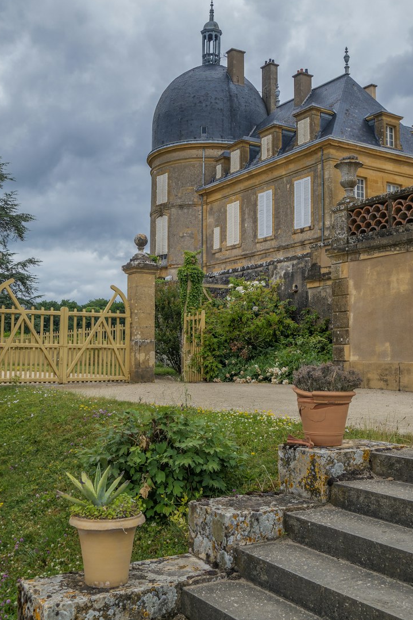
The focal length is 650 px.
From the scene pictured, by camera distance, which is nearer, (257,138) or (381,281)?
(381,281)

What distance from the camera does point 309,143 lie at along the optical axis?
2457 cm

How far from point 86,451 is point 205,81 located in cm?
3129

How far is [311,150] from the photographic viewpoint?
2461cm

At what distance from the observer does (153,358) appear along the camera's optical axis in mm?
14062

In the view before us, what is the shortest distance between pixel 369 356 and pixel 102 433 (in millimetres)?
6133

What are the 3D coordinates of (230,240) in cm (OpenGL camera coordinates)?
(108, 318, -2967)

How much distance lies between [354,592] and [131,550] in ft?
4.37

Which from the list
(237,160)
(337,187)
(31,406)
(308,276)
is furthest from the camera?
(237,160)

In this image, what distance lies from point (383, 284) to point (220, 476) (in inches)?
280

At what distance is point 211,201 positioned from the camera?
31.0 metres

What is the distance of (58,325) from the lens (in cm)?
1398

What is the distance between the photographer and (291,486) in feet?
14.1

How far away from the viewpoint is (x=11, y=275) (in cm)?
2288

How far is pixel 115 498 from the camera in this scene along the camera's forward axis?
356 cm

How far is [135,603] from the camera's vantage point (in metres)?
3.36

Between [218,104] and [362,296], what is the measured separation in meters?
23.7

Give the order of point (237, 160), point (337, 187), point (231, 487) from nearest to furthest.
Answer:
point (231, 487), point (337, 187), point (237, 160)

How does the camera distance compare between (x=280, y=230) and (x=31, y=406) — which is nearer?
(x=31, y=406)

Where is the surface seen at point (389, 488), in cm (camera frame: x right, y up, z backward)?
(108, -105, -384)

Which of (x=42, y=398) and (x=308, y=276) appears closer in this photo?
(x=42, y=398)

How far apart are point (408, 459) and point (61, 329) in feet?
32.9

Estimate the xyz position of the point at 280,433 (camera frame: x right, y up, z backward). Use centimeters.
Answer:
(68, -115, -604)
